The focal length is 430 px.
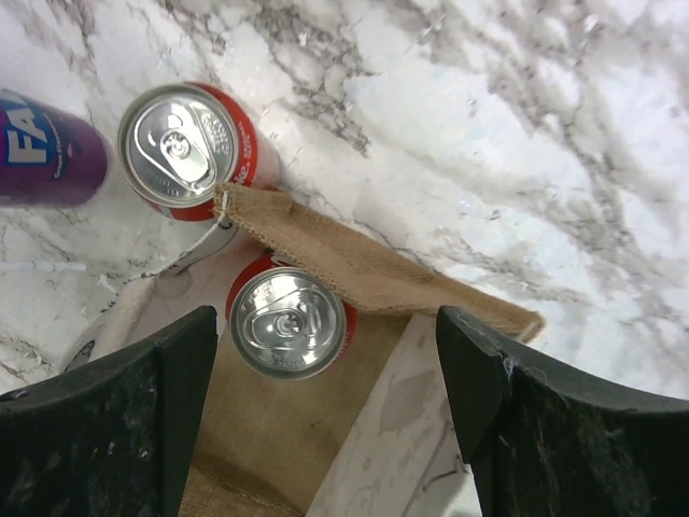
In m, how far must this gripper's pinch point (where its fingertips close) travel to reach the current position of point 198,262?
0.062

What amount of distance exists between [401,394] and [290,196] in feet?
0.491

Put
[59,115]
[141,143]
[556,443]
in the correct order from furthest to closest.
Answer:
[59,115], [141,143], [556,443]

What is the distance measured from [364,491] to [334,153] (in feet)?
0.714

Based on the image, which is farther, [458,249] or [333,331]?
[458,249]

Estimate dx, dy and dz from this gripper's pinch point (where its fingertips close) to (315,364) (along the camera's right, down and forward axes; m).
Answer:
(-0.008, 0.030, 0.049)

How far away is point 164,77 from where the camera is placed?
292mm

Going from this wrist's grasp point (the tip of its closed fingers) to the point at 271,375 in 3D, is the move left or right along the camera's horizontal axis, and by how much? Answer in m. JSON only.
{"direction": "left", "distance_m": 0.028}

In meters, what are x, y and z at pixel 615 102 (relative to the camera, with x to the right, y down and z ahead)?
(0.196, -0.115, 0.306)

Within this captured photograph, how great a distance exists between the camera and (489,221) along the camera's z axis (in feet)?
1.019

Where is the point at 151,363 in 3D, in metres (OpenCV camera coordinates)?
(-0.044, 0.023, 0.096)

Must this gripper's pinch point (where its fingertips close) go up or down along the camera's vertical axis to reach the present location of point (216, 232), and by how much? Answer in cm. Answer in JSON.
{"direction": "up", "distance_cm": 2.9}

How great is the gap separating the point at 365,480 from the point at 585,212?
0.243 meters

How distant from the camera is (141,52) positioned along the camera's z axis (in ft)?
0.951

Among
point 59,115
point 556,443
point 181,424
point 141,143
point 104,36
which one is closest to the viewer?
point 556,443

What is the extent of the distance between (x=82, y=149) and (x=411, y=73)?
222 mm

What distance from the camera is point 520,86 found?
302 millimetres

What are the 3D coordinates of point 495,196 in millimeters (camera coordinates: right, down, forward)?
(109, -47, 309)

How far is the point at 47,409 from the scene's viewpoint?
0.064m

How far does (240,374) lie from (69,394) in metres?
0.249

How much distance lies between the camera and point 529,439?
79 millimetres

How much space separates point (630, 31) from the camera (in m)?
0.301

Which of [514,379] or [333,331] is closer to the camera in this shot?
[514,379]

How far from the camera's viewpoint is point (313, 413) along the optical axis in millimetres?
317

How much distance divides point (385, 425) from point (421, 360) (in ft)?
0.152

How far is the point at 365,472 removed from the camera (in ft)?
0.828
